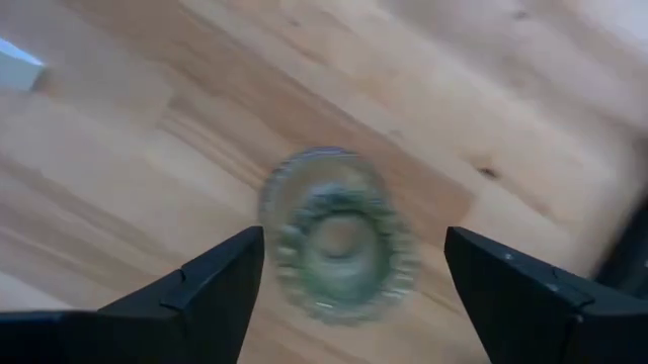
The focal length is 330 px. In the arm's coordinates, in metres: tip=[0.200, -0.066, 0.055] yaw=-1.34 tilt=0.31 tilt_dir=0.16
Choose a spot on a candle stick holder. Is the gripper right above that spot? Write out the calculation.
Candle stick holder: at (339, 234)
Going straight down, the gripper lands at: (345, 209)
Error right in the image ≈ -0.003 m
Error up in the image ≈ -0.015 m
Image right, in the arm's axes = (cos(yaw), sin(yaw)) = (cos(-1.34), sin(-1.34)) = (0.229, -0.973)
Image up, in the arm's axes = (-sin(yaw), cos(yaw)) = (0.973, 0.229)
Move = error right * image right + error up * image up = -0.003 * (0.229, -0.973) + (-0.015) * (0.973, 0.229) = (-0.015, -0.001) m
New position = tip + move = (0.200, -0.066) + (-0.015, -0.001) = (0.185, -0.067) m
Distance to move = sqrt((-0.015)^2 + (-0.001)^2) = 0.015 m
Lined up (within 0.02 m)? 0.015 < 0.02, so yes
